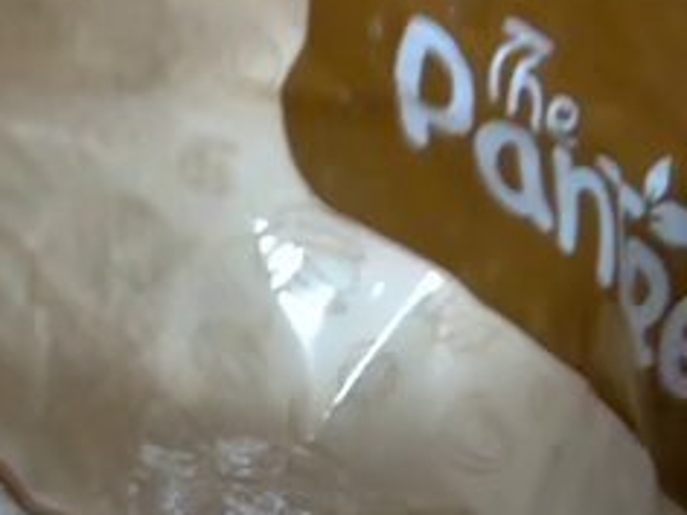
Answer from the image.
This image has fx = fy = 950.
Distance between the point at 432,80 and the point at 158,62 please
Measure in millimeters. 28 millimeters
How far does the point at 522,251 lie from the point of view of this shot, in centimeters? 10.1 centimeters
